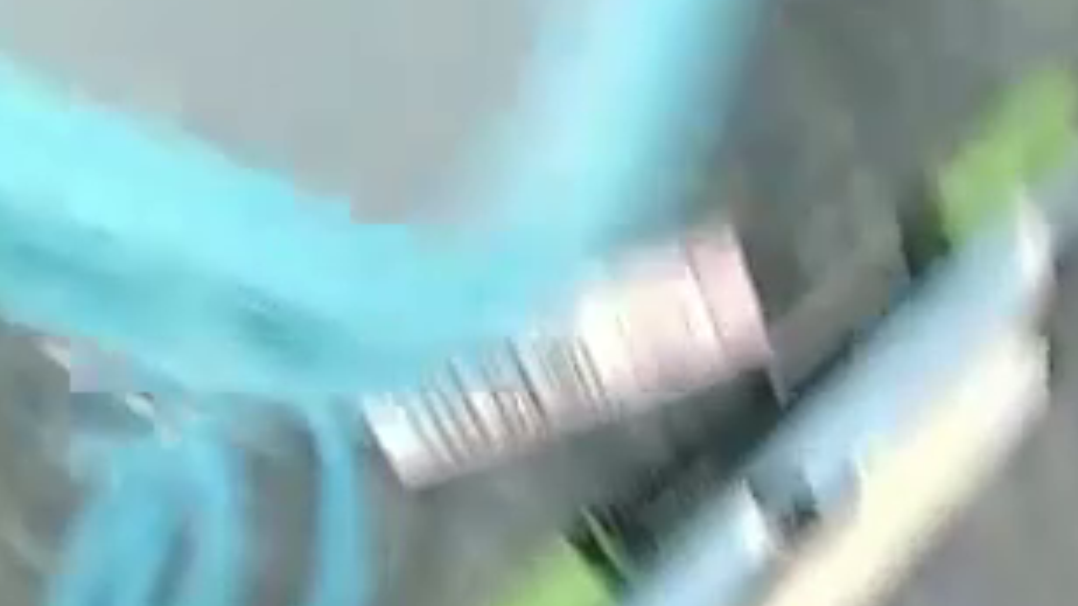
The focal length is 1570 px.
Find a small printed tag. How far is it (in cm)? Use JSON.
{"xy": [670, 320], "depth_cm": 23.0}
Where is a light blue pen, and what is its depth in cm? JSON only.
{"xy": [988, 285], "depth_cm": 23.8}
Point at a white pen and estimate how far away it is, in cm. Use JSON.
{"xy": [950, 450], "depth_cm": 24.0}
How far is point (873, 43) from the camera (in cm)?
23.4
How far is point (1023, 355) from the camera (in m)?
0.240
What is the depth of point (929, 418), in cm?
23.8
